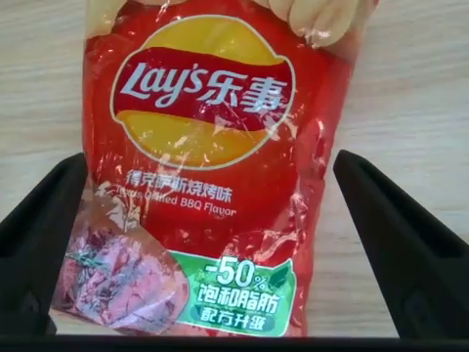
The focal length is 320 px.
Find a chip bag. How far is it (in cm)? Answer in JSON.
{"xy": [217, 76], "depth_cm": 15.9}
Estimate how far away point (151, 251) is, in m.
0.146
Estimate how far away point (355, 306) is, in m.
0.190
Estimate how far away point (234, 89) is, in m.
0.158
